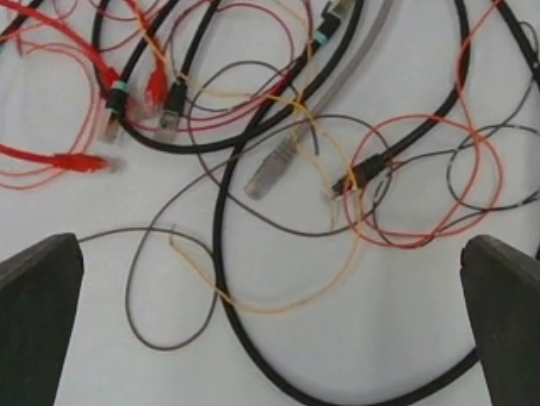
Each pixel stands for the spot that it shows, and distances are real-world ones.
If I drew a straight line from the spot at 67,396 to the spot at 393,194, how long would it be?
0.240 m.

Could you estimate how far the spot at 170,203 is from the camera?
0.445 m.

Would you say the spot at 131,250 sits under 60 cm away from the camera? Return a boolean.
True

